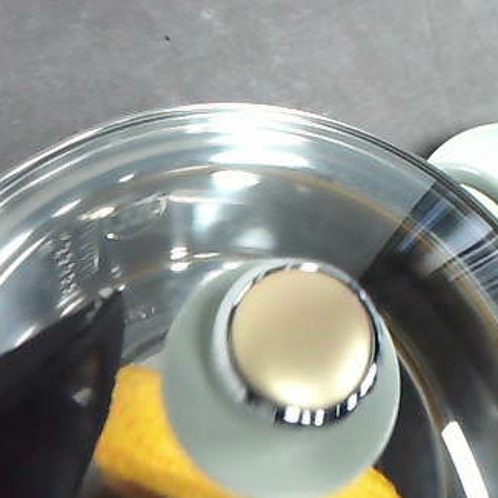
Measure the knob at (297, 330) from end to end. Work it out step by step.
True span: about 3.9 cm
Edge pixels: (265, 275), (339, 404)
Span in pixels = sqrt((339 - 265)^2 + (404 - 275)^2) = 149 px
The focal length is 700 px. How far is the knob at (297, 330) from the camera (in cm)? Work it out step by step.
Depth = focal length * true span / span in pixels = 700 * 3.9 / 149 = 18.3 cm
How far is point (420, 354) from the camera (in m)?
0.31
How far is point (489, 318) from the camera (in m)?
0.28
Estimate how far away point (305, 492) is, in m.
0.19
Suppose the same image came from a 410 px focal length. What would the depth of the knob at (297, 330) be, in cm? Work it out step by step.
Depth = focal length * true span / span in pixels = 410 * 3.9 / 149 = 10.7 cm
